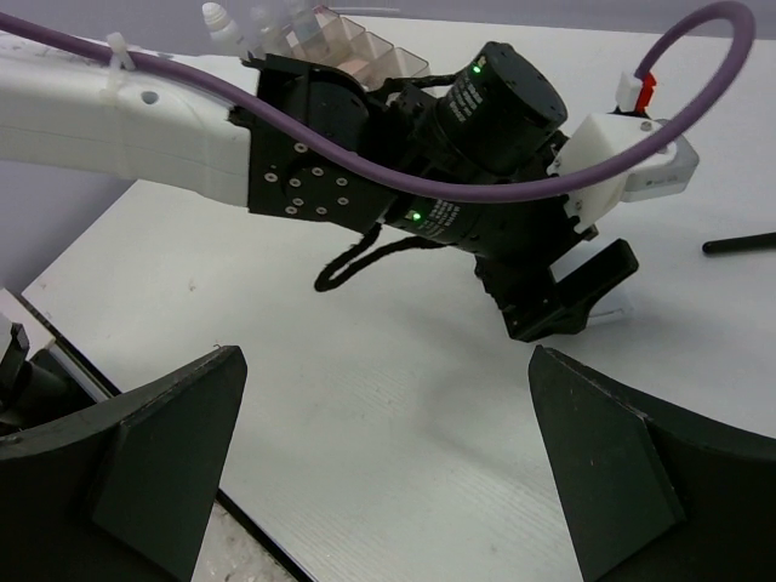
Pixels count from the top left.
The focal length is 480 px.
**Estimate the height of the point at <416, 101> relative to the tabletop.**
approximately 23.0 centimetres

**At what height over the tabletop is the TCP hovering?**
approximately 25.5 centimetres

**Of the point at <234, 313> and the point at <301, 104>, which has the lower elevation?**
the point at <234, 313>

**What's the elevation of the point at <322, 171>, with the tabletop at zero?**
approximately 23.8 centimetres

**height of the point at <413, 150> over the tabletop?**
approximately 22.2 centimetres

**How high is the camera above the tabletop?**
approximately 38.3 centimetres

